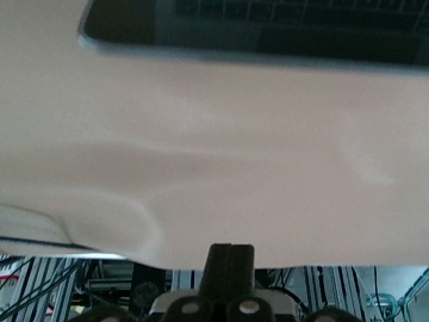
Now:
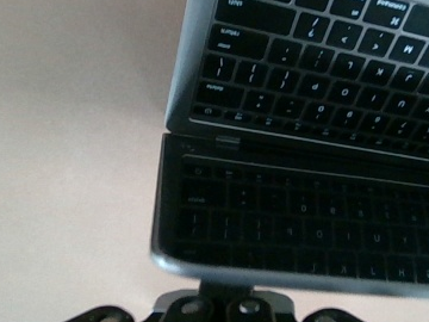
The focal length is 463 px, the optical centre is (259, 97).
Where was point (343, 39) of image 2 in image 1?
out of view
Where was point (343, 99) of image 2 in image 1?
out of view
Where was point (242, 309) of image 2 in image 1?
on the gripper
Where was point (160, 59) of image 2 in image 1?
out of view
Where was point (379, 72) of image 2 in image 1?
out of view
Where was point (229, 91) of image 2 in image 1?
out of view
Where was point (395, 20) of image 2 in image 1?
out of view
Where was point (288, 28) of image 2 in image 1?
out of view
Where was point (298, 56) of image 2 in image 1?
out of view
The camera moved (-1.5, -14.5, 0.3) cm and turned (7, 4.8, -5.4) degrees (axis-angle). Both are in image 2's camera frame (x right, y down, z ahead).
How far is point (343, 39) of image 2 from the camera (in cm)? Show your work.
Match in image 1: out of view, so can't triangulate
Estimated depth ≈ 25.2 cm
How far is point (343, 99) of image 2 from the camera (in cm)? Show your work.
Match in image 1: out of view, so can't triangulate
Estimated depth ≈ 27.7 cm
